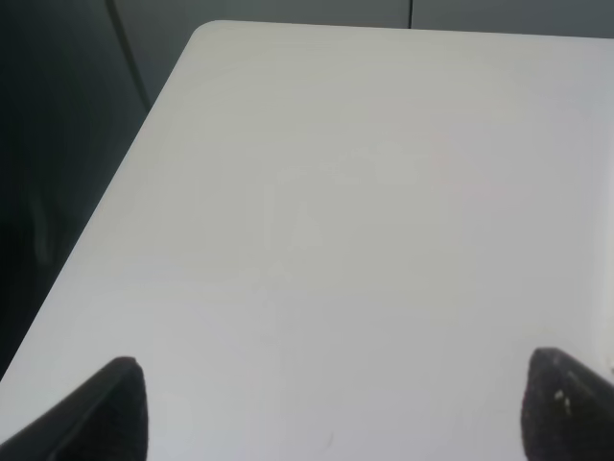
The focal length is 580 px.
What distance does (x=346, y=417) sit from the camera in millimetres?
370

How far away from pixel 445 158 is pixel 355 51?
0.610ft

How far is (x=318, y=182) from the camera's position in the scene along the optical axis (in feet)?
1.69

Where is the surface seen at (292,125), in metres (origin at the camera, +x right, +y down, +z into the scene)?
(-0.020, -0.105, 0.564)

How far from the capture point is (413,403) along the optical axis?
0.37 meters

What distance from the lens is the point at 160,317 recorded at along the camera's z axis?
0.43m

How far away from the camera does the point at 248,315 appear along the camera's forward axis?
426 millimetres

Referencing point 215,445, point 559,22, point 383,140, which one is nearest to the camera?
point 215,445

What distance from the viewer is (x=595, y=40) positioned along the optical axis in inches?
25.11

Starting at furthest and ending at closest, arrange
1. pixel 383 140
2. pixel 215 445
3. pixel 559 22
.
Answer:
pixel 559 22, pixel 383 140, pixel 215 445

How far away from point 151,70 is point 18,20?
0.586ft

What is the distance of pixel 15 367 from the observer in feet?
1.33

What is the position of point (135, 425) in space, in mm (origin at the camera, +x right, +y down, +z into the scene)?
(-34, 37, 114)

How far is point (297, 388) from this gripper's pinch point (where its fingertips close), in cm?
27.1

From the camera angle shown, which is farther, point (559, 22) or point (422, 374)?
point (559, 22)

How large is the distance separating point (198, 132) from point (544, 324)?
1.150 feet

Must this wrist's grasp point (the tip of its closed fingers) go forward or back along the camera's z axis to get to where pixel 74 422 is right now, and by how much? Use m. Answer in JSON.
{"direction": "back", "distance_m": 0.030}

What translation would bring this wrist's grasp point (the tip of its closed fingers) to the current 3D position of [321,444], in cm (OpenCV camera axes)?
(0.2, 9.8, 23.5)

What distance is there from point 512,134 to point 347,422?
0.32 metres

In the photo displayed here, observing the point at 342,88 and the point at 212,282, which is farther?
the point at 342,88

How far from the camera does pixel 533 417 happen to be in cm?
11.8

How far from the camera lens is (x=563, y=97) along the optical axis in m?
0.58

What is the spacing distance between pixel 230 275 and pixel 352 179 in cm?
14.3

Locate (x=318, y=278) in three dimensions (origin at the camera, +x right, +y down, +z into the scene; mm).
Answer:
(4, 34, 446)

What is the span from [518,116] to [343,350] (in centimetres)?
30.6

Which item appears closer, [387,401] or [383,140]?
[387,401]

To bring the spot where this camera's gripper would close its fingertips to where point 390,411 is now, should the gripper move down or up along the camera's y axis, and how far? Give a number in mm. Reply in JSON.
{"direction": "down", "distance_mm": 82}
